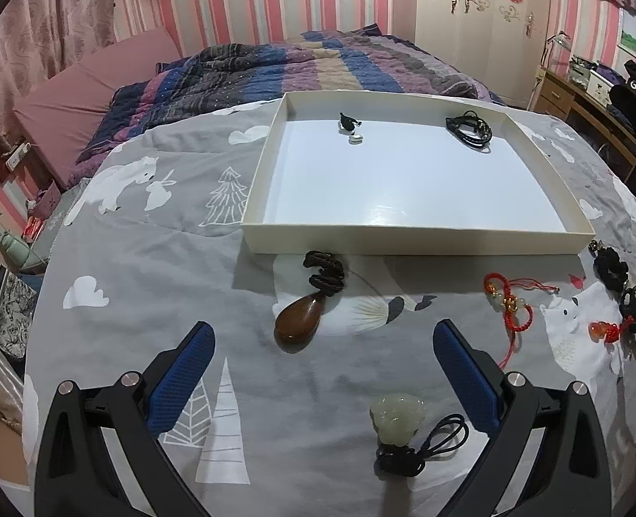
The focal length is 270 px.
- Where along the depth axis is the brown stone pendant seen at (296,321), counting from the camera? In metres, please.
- It's about 0.16 metres away.
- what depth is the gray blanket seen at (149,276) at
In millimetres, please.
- 192 millimetres from the camera.
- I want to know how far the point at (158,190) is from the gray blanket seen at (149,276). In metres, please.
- About 0.12 metres apart.
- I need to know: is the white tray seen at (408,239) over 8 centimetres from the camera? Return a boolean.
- true
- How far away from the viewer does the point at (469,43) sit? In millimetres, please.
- 1517 millimetres from the camera.
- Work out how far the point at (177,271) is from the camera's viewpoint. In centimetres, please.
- Roughly 19 centimetres.
